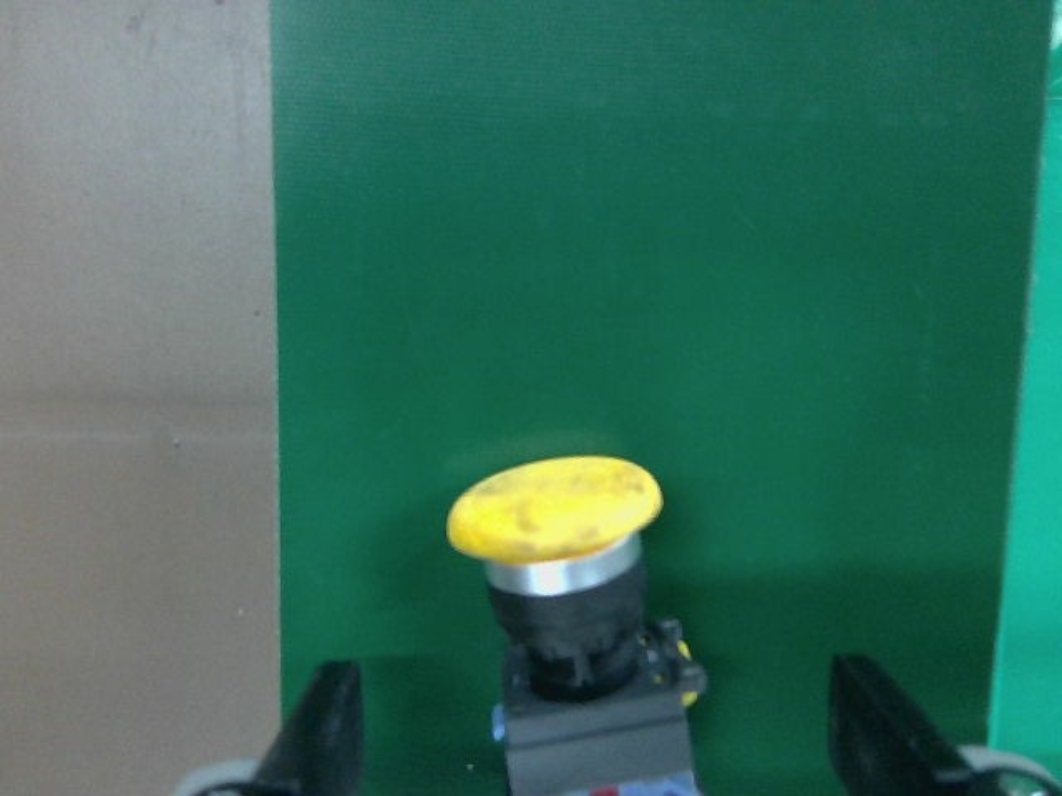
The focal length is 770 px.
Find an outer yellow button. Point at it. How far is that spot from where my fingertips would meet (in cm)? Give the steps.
Where the fingertips would meet: pixel (592, 681), depth ≈ 16.0 cm
Outer yellow button: pixel (555, 509), depth ≈ 13.6 cm
Ahead = object depth - fingertip depth = 13.6 - 16.0 = -2.4 cm
Right of the fingertips ≈ -0.8 cm
Down from the fingertips ≈ -3.9 cm
Distance = √(ahead² + right² + down²) = √((-2.4)² + (-0.8)² + (-3.9)²) = 4.6 cm
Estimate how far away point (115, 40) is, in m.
0.206
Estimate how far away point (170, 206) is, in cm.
21.2
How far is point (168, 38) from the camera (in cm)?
20.6
